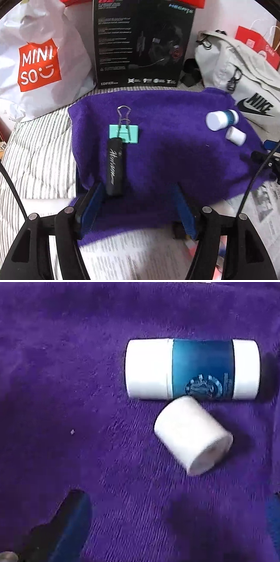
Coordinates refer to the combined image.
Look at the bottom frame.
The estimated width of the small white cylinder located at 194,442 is 1.1 in.
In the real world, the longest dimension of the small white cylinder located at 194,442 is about 1.6 in.
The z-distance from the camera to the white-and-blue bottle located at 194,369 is 6.9 in.
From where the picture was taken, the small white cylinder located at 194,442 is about 6.1 in away.
